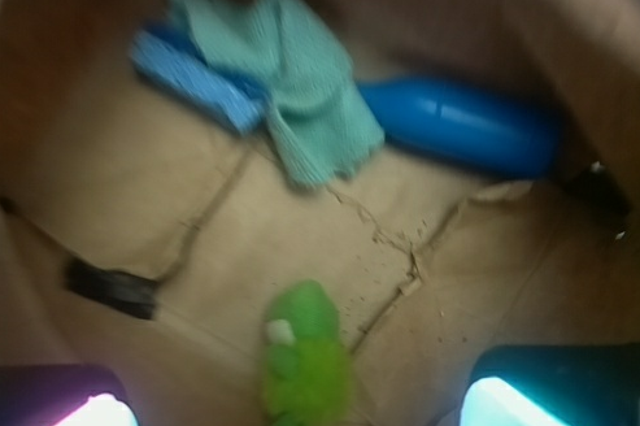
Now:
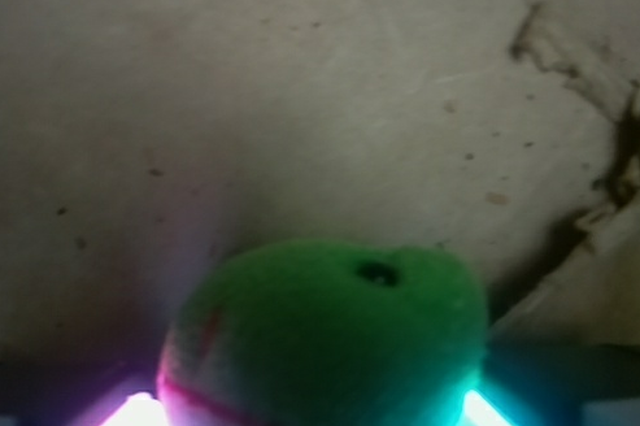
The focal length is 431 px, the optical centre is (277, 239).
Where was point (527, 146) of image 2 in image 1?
[381, 265]
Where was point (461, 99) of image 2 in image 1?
[359, 254]
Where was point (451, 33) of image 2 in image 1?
[353, 237]
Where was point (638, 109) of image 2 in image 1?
[412, 251]
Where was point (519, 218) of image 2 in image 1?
[383, 287]
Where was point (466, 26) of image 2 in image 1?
[357, 235]
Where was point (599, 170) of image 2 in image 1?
[407, 270]
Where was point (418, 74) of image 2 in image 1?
[346, 249]
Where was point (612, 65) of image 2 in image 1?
[403, 239]
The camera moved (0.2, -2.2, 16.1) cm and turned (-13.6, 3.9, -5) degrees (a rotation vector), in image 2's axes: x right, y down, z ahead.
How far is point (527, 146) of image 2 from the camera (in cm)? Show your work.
Same point in image 1: (381, 265)
Lens distortion: too large to triangulate
Depth by eye ≈ 6.4 cm
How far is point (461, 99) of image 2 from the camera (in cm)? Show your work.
Same point in image 1: (359, 254)
Lens distortion: small
Corrected for the turn = (359, 254) rotated by (13.6, -3.9, 5) degrees = (333, 157)
Disparity in x = 333 - 461 = -128 px
Pixels from centre = 333 - 277 = 56 px
Depth = (focal length × move right - pixels from centre × move ahead) / disparity = (431 × 0.2 - 56 × 16.1) / (-128) = (86.2 - 901.6) / (-128) = -815.4 / (-128) = 6.4 cm
